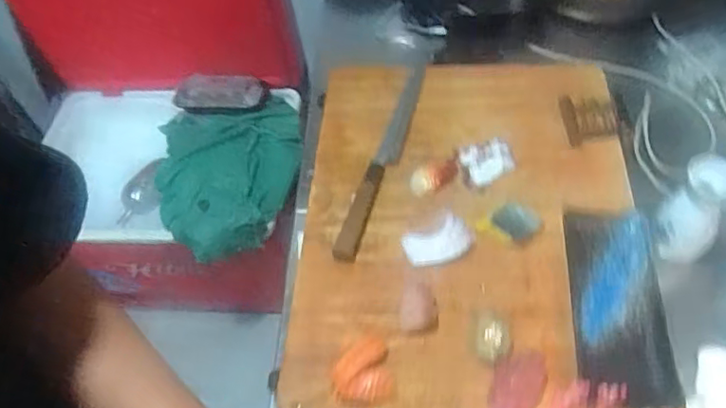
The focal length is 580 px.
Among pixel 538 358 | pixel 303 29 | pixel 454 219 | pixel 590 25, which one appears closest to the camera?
pixel 538 358

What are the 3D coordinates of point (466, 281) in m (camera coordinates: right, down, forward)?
(0.108, 0.081, 0.599)

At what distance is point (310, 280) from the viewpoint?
2.073 feet

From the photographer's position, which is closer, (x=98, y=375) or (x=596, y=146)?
(x=98, y=375)

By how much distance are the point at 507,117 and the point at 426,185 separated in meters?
0.157

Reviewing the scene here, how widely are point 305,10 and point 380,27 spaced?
11.00 inches

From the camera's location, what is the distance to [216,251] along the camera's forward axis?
1207 millimetres

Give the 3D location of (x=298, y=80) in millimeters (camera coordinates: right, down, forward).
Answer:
(-146, -283, 1333)

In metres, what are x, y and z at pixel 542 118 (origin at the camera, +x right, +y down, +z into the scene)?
(0.232, -0.111, 0.738)

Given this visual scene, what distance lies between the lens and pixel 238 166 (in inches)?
49.62

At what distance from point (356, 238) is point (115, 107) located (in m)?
1.058

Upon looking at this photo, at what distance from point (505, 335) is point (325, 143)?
0.340m

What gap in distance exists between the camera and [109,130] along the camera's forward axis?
1.470 meters

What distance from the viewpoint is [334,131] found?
758 millimetres

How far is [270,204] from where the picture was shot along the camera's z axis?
4.031ft

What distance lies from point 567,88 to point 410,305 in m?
0.370

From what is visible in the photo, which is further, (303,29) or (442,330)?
(303,29)

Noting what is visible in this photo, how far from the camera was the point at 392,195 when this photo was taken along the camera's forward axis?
2.248ft

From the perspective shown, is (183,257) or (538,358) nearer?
(538,358)

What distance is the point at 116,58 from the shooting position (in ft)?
4.987

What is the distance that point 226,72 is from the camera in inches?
56.03

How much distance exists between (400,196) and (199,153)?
0.725m

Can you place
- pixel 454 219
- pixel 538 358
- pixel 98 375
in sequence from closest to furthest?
pixel 98 375, pixel 538 358, pixel 454 219
